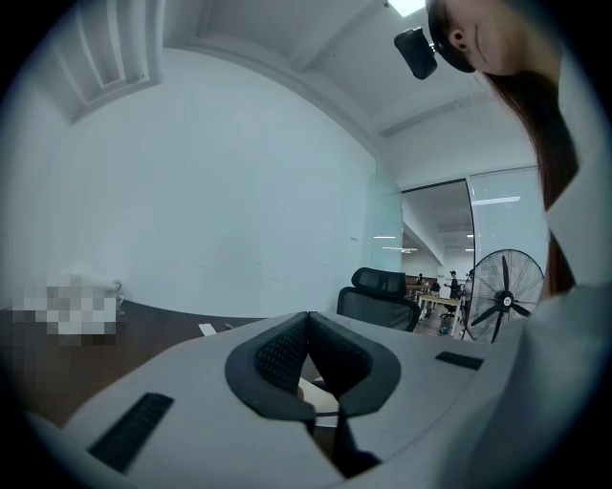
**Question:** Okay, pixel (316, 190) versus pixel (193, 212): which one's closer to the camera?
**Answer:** Pixel (193, 212).

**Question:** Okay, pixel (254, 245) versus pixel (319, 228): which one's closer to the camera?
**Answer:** Pixel (254, 245).

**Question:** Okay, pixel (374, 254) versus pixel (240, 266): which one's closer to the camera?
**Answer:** Pixel (240, 266).

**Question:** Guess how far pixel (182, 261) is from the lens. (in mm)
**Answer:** 613 millimeters.

